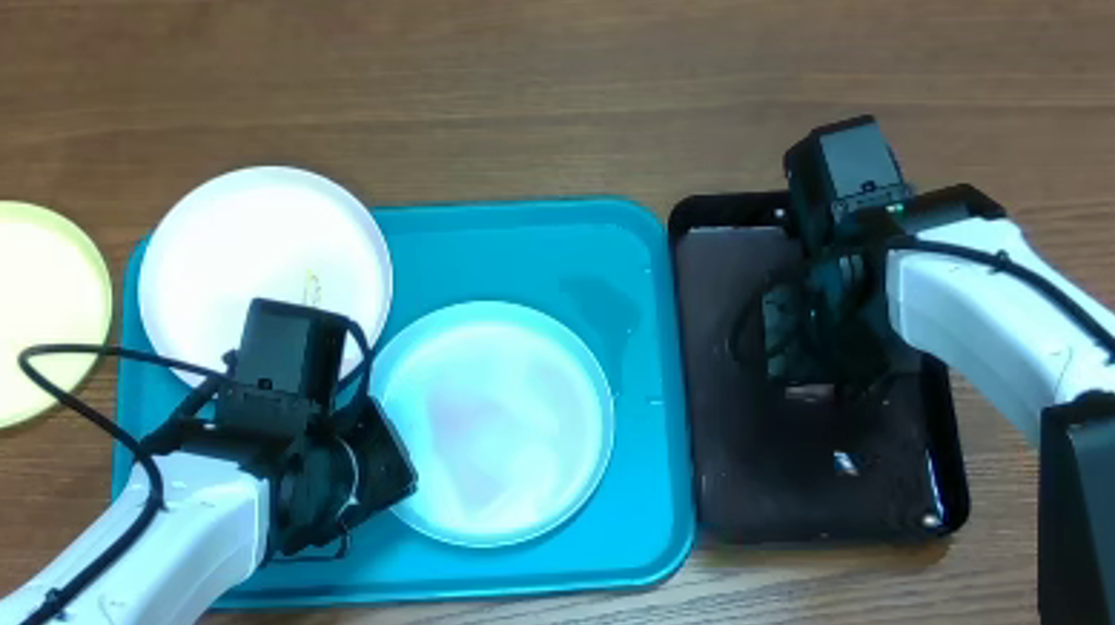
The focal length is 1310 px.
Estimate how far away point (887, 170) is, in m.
0.750
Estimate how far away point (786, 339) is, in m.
0.856
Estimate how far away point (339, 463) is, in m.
0.783
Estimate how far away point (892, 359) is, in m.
0.854
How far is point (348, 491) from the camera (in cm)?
79.6
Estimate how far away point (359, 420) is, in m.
0.823
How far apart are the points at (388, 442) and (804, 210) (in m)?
0.290
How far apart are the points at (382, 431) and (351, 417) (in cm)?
2.3
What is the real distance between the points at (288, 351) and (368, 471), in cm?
13.7
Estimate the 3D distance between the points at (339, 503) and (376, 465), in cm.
4.0
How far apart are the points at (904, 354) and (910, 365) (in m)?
0.008
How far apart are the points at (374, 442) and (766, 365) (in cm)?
25.9
